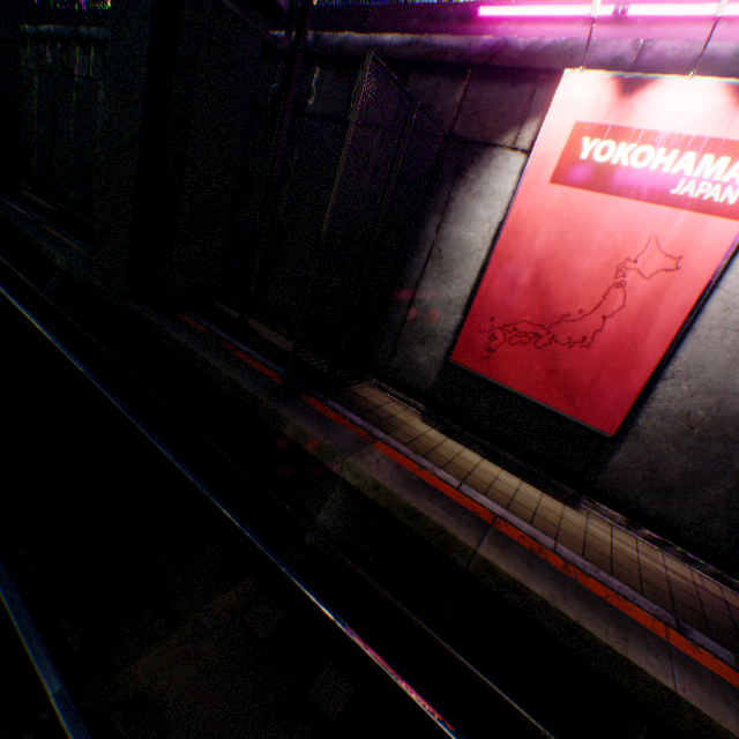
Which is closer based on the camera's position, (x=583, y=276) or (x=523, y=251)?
(x=583, y=276)

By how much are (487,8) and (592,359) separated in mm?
6238

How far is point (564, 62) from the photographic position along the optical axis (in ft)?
17.7

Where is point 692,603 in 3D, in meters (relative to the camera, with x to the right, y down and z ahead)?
(4.01, 2.90, 4.59)

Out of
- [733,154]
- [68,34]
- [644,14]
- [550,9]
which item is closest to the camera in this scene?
[733,154]

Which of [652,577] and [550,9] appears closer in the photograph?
[652,577]

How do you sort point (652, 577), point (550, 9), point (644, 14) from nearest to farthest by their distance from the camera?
point (652, 577)
point (644, 14)
point (550, 9)

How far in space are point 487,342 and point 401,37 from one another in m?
5.75

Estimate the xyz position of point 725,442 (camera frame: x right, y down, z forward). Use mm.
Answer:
(4899, 1008, 5082)

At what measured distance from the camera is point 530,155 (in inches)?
212

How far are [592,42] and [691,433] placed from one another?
570 cm

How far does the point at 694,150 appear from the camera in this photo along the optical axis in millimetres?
4418

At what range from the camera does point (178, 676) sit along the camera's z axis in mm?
3371

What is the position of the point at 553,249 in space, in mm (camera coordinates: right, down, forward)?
(2665, -1730, 5348)

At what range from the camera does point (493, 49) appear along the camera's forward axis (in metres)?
5.88

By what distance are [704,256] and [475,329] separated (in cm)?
292

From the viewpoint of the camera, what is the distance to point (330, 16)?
7.99 meters

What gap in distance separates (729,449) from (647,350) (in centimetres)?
186

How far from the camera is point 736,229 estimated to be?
4309mm

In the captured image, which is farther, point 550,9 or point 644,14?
point 550,9

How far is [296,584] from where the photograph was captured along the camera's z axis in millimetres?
4176

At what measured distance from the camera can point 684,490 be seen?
5398 mm

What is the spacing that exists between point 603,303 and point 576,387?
1.23 m
